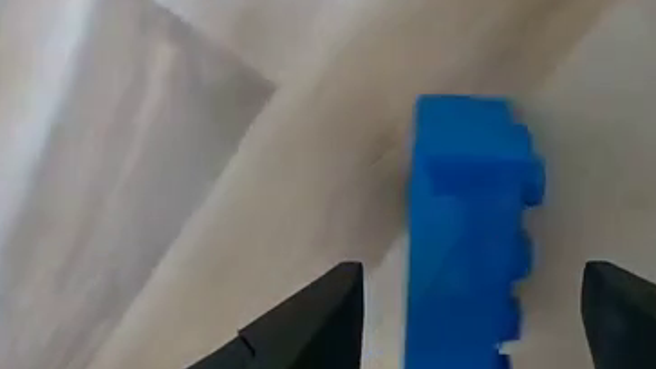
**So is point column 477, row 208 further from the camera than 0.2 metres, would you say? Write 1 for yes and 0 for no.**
0

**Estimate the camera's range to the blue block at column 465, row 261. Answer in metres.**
0.101 metres

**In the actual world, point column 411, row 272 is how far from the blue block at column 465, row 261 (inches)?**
0.4 inches

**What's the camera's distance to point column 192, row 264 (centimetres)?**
15.2 centimetres

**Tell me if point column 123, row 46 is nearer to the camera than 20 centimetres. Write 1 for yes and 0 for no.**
1

